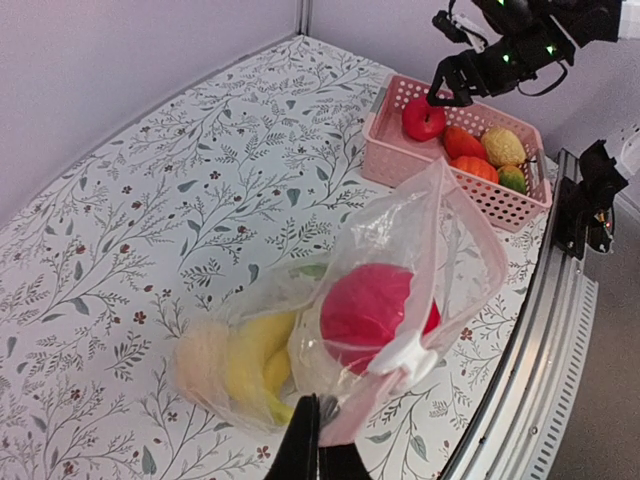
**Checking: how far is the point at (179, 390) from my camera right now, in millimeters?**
Around 323 millimeters.

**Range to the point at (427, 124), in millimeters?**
Around 523 millimeters.

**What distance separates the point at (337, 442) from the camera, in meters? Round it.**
Around 0.07 meters.

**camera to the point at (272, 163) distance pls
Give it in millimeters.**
Around 513 millimeters.

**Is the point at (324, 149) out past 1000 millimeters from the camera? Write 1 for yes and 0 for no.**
0

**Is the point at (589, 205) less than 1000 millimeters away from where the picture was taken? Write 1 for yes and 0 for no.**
1

